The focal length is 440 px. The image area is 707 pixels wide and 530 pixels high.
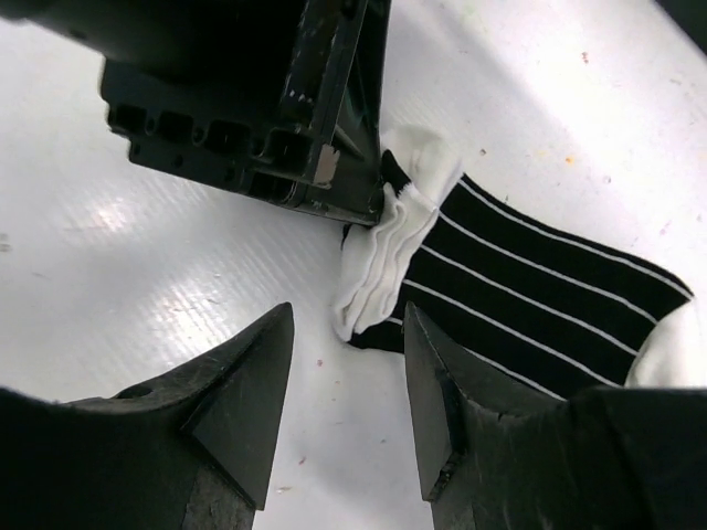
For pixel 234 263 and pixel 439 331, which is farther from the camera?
pixel 234 263

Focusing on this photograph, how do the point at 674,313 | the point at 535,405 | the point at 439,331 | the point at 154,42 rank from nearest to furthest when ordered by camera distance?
the point at 535,405, the point at 154,42, the point at 439,331, the point at 674,313

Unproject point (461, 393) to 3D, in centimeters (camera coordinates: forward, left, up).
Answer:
(7.6, -1.7, -2.3)

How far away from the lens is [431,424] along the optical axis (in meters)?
0.09

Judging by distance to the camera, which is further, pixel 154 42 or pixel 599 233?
pixel 599 233

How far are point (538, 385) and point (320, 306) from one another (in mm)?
104

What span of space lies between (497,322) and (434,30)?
0.15 meters

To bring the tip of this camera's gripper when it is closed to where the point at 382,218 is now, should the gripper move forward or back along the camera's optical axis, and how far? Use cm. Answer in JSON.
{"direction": "forward", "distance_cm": 3.7}

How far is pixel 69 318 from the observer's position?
0.19m

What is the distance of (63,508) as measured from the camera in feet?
0.14

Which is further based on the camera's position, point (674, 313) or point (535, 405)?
point (674, 313)

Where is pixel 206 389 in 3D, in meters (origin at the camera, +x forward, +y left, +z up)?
(0.078, 0.028, -0.023)

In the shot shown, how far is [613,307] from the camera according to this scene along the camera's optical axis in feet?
0.64

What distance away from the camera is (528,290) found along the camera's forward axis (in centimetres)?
19.6

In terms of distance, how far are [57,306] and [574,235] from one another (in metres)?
0.24

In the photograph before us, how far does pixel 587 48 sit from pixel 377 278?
6.44 inches

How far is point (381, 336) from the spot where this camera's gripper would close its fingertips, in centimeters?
4.8

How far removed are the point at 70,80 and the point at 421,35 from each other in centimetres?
16.9

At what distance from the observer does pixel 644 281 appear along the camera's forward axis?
0.19 m

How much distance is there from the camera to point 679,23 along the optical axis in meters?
0.23

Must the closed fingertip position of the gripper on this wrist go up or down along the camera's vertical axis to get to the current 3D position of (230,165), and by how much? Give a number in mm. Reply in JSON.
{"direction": "up", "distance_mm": 42}

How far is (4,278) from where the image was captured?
189mm

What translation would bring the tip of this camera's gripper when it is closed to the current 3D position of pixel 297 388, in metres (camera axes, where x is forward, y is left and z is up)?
(0.043, 0.023, -0.037)

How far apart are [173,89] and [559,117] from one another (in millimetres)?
183

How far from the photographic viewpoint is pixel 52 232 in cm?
19.2

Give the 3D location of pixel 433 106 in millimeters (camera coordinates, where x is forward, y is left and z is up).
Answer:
(211, -35, 76)

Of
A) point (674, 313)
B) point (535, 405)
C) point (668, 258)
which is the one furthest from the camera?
point (668, 258)
